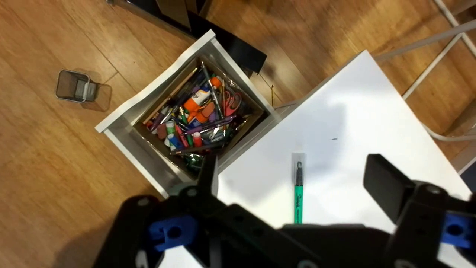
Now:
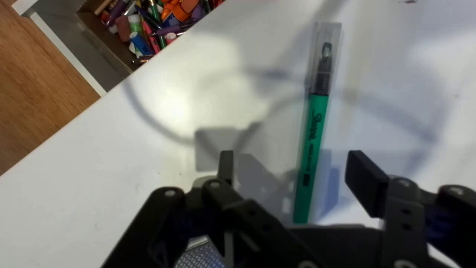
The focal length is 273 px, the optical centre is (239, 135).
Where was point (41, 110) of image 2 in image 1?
[73, 189]
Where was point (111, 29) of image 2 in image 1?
[153, 131]
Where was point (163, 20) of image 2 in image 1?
[189, 122]
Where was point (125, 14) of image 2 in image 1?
[162, 121]
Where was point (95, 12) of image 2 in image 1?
[143, 123]
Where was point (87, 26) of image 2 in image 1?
[137, 132]
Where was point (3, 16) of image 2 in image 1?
[49, 116]
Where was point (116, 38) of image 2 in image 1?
[156, 137]
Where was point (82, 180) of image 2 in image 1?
hidden
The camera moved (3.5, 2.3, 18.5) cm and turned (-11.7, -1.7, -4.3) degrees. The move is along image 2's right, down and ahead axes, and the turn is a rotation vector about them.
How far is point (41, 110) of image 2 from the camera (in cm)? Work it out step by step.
In image 1: (73, 189)
Lens distortion: small
Without the rotation = (73, 189) rotated by (11.7, 1.7, 4.3) degrees = (85, 120)
Disparity in x = 85 - 41 = 44 px
Pixels from centre = 85 - 239 = -154 px
Depth = (focal length * move right - pixels from centre * move ahead) / disparity = (273 * 3.5 - (-154) * 18.5) / 44 = (955.5 - (-2849)) / 44 = 3804.5 / 44 = 86.5 cm
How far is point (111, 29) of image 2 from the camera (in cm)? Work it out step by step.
In image 1: (153, 131)
Lens distortion: small
Without the rotation = (153, 131) rotated by (11.7, 1.7, 4.3) degrees = (162, 68)
Disparity in x = 162 - 111 = 51 px
Pixels from centre = 162 - 239 = -77 px
Depth = (focal length * move right - pixels from centre * move ahead) / disparity = (273 * 3.5 - (-77) * 18.5) / 51 = (955.5 - (-1424.5)) / 51 = 2380 / 51 = 46.7 cm
